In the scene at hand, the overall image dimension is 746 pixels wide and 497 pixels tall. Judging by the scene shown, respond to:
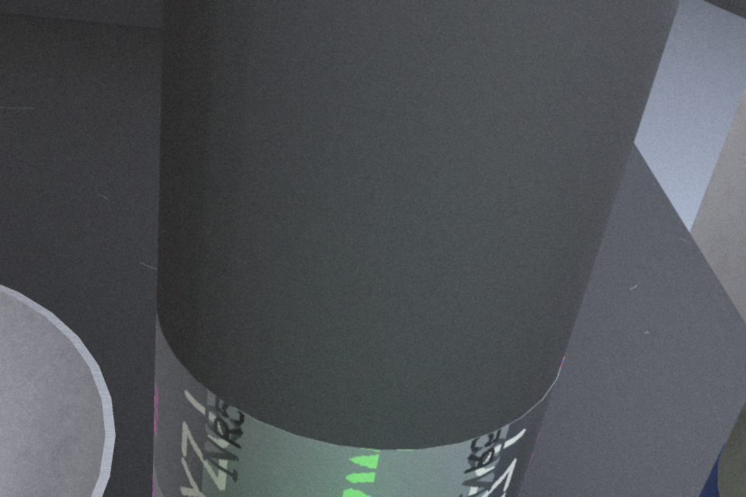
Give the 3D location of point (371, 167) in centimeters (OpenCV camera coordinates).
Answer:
(0.0, -1.2, 14.4)

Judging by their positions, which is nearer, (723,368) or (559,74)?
(559,74)

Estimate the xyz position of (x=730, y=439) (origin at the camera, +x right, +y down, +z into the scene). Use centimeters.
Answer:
(6.9, 3.7, 18.9)

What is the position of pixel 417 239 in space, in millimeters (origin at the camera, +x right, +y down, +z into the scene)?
(7, -1, 151)

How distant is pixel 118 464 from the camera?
36.6 centimetres

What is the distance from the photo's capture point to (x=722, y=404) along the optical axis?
0.443 m

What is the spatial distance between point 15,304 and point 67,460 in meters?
0.062

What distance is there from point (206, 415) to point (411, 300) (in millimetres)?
53

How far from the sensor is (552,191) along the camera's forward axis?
0.503 feet

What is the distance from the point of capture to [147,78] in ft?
2.079

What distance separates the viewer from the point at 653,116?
2.235 meters

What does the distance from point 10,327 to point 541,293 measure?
0.243 metres

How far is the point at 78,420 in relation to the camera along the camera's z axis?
324mm

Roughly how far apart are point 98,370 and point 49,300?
0.421 ft

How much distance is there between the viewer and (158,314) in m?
0.198

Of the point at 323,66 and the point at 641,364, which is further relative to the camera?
the point at 641,364

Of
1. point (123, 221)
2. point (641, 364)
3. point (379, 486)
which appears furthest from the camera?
point (123, 221)

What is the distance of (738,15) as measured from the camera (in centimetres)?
293.0

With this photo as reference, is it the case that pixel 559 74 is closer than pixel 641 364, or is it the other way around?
pixel 559 74

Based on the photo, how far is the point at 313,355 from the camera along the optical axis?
0.543 ft

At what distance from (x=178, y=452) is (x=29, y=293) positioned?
0.266 m

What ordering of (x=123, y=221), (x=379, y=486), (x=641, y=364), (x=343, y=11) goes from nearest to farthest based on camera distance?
(x=343, y=11), (x=379, y=486), (x=641, y=364), (x=123, y=221)

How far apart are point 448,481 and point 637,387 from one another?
0.281 metres
